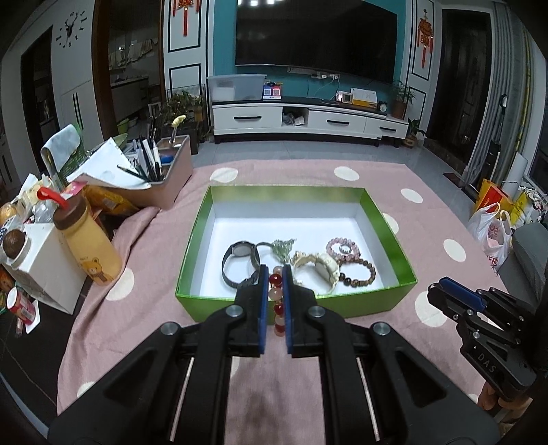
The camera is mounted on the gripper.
Which is farther from the spot the photo was taken from, the cream watch at [325, 266] or the pink pen holder tray at [168, 179]? Reply in plain English.
the pink pen holder tray
Which is farther from the spot the photo was taken from, the black watch at [236, 260] or the green box at [377, 304]? Reply in plain English.
the black watch
Which is farther from the spot the photo was taken from, the spot at [140, 192] or the spot at [430, 327]? Reply in plain English.
the spot at [140, 192]
Which is farther from the spot the photo was taken from, the spot at [336, 193] or the spot at [170, 74]? Reply in plain English.
the spot at [170, 74]
Which is farther from the spot the photo was taken from, the spot at [309, 207] or the spot at [312, 90]? Reply in plain English.
the spot at [312, 90]
Range to the spot at [165, 211]? Reply in plain English.
Close to 0.398 m.
